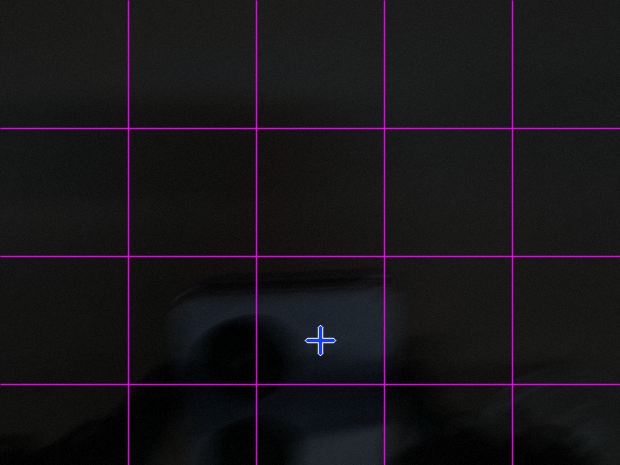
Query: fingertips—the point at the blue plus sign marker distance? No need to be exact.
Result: ~45mm.
